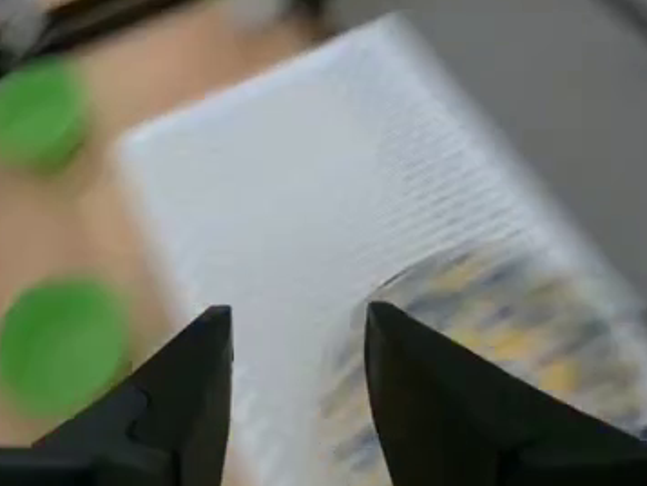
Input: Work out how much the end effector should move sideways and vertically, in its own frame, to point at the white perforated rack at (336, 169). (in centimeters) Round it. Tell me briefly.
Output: Move 6 centimeters right and 5 centimeters down.
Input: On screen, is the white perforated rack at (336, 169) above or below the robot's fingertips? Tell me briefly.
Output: The white perforated rack at (336, 169) appears above the robot's fingertips in the 2D image.
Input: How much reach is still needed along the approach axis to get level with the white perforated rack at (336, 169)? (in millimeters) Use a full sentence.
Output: The approach-axis offset between the TCP and the white perforated rack at (336, 169) is 298 millimeters.
